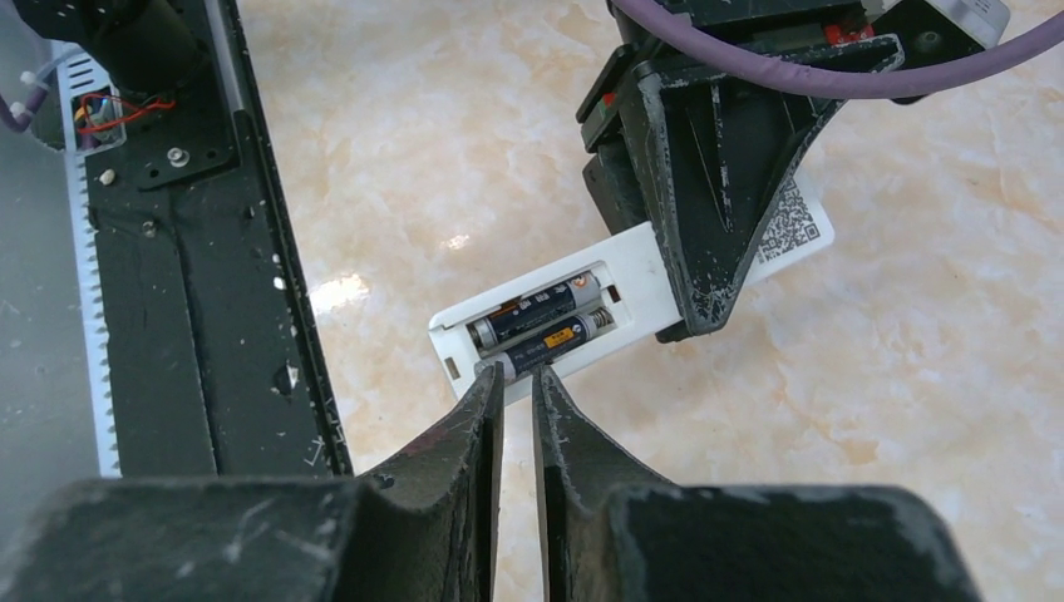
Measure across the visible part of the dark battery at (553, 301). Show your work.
Physical size ~ 4.4 cm
Edges: (473, 338), (598, 281)
Size in the image = sqrt((598 - 473)**2 + (338 - 281)**2) = 137 px
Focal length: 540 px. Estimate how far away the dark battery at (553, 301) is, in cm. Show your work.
Distance = focal length * physical size / size in the image = 540 * 4.4 / 137 = 17.3 cm
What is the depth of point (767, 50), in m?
0.177
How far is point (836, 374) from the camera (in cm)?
32.2
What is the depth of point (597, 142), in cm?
20.8
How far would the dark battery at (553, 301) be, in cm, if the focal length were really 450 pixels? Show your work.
Distance = focal length * physical size / size in the image = 450 * 4.4 / 137 = 14.5 cm
